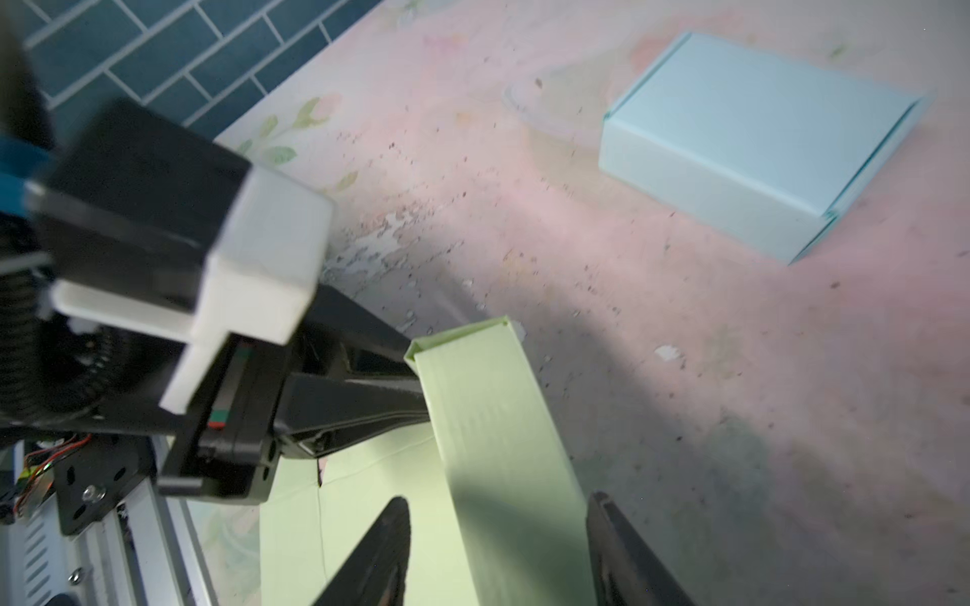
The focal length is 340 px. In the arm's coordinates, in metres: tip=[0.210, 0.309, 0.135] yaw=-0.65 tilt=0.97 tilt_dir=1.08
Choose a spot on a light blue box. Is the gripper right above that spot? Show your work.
Light blue box: at (756, 140)
Going straight down, the gripper lands at: (499, 512)
Gap right in the image ≈ 0.154 m
Gap up in the image ≈ 0.189 m
Image right, in the arm's axes = (cos(yaw), sin(yaw)) = (cos(-0.65), sin(-0.65)) = (0.796, -0.605)
Image up, in the arm's axes = (-sin(yaw), cos(yaw)) = (0.605, 0.796)
Move = gap right × image right + gap up × image up = 0.154 × (0.796, -0.605) + 0.189 × (0.605, 0.796) = (0.237, 0.057) m
Target = tip + move = (0.210, 0.309) + (0.237, 0.057) = (0.447, 0.366) m
Length of the move = √(0.237² + 0.057²) = 0.244 m
Lined up (within 0.02 m)? 0.244 ≥ 0.02, so no
